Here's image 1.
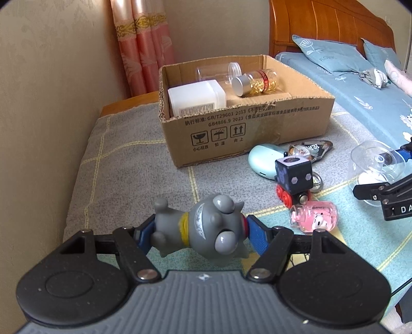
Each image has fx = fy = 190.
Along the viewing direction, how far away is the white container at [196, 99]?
0.254 meters
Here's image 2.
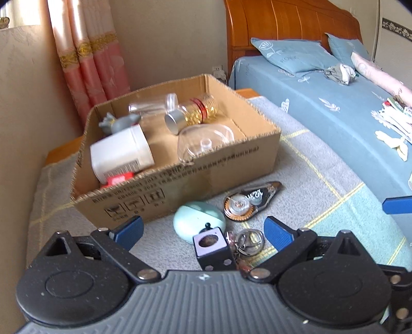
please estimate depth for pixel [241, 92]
0.427 meters
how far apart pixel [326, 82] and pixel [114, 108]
0.966 meters
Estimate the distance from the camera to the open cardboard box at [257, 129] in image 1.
0.221 meters
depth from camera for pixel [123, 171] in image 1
0.242 meters
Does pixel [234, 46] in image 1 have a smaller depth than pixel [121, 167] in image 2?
no
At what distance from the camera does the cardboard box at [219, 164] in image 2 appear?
0.196 meters
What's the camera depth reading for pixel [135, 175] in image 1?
0.236 meters
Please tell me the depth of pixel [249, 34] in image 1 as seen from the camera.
1.002 meters
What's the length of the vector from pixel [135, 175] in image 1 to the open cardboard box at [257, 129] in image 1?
0.164 meters
